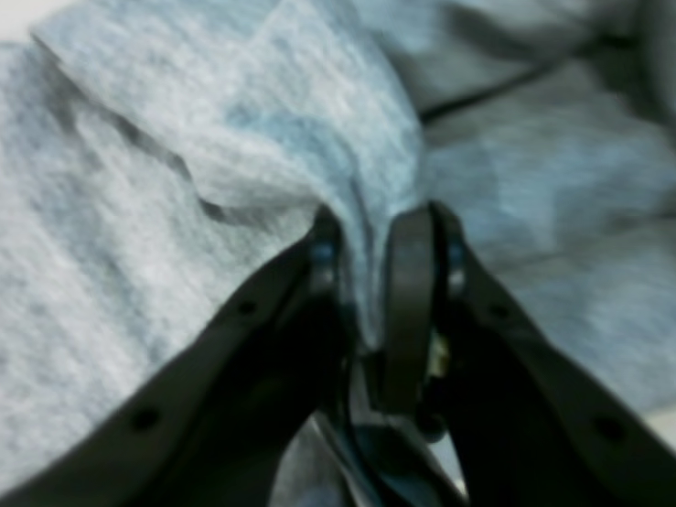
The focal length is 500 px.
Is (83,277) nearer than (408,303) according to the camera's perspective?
No

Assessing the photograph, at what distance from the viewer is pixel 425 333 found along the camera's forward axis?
0.305 feet

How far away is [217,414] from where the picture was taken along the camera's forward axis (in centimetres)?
6.9

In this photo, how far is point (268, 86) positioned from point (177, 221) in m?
0.052

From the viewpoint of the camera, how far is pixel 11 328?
0.507 feet

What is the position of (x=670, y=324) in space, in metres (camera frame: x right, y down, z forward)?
(0.112, 0.024, 0.155)

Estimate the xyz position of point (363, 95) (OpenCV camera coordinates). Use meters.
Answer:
(0.006, -0.035, 0.112)

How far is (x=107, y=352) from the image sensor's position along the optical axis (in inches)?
5.90

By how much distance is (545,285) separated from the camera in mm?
158

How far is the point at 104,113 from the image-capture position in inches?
6.04

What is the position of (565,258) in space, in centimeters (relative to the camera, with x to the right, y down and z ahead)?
(7.5, 0.2, 15.6)

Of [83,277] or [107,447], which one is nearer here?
[107,447]

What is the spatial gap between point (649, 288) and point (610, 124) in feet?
0.184

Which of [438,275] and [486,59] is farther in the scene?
[486,59]

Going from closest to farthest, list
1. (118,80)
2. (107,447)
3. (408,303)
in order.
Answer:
(107,447), (408,303), (118,80)

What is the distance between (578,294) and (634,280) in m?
0.019

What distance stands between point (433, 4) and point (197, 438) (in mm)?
128

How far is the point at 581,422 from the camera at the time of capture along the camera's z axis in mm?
60

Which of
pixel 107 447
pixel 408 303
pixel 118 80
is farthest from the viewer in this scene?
pixel 118 80

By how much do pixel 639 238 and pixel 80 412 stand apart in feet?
0.594

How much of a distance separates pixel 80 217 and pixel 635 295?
17.4cm

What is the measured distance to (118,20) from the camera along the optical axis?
13.0 cm

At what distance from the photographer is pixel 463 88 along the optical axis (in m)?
0.148
